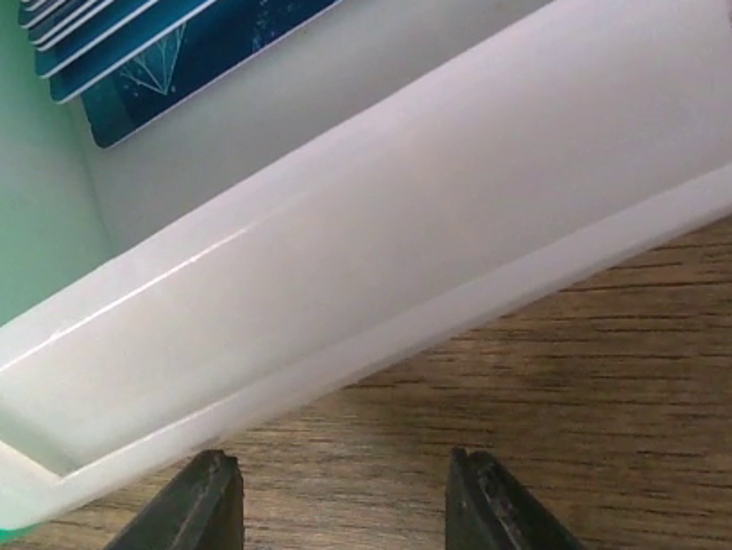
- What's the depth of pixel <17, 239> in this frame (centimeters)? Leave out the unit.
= 10.2
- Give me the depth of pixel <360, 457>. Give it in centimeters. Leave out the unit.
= 11.4
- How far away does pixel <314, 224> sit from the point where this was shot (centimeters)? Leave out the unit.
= 6.8
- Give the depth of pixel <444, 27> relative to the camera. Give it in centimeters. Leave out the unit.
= 10.9
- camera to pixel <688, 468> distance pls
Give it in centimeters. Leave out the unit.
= 9.7
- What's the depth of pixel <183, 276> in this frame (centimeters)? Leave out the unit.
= 7.0
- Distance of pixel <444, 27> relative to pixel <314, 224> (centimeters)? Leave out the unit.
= 5.7
